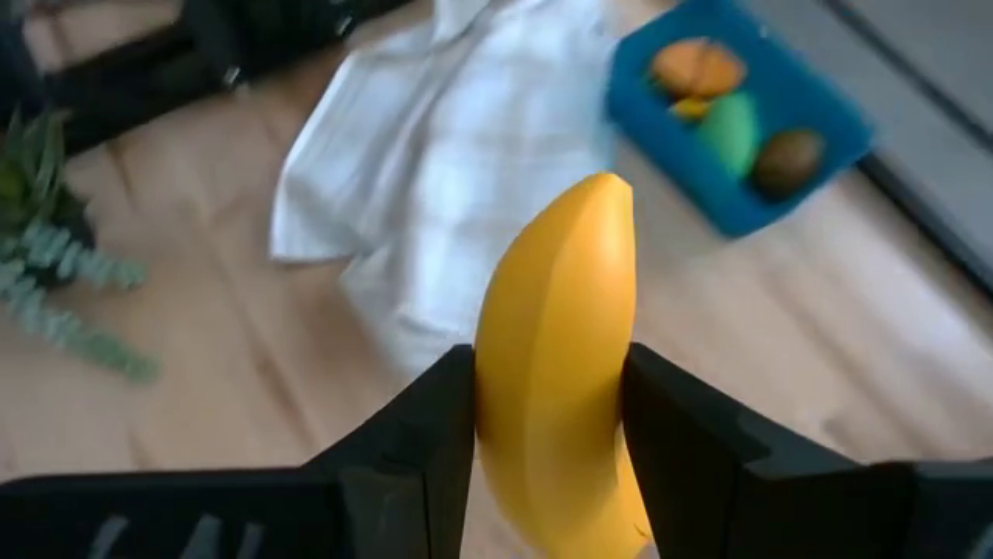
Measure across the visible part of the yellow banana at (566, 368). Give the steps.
Real size ≈ 2.7 cm
Opposite edges: (475, 373), (622, 365)
Size in pixels = sqrt((622 - 475)^2 + (373 - 365)^2) = 147 px
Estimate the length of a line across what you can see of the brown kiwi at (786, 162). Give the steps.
Real size ≈ 5.9 cm
Opposite edges: (760, 189), (815, 134)
Size in pixels = sqrt((815 - 760)^2 + (189 - 134)^2) = 78 px
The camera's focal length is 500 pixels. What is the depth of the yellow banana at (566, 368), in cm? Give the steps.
Distance = focal length * real size / size in pixels = 500 * 2.7 / 147 = 9.2 cm
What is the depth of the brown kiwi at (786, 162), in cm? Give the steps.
Distance = focal length * real size / size in pixels = 500 * 5.9 / 78 = 37.8 cm
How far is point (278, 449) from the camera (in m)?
0.351
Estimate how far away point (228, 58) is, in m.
0.426
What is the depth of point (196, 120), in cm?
43.5
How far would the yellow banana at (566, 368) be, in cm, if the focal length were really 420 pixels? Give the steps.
Distance = focal length * real size / size in pixels = 420 * 2.7 / 147 = 7.7 cm
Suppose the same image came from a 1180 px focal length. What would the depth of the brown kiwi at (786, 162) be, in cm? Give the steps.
Distance = focal length * real size / size in pixels = 1180 * 5.9 / 78 = 89.3 cm
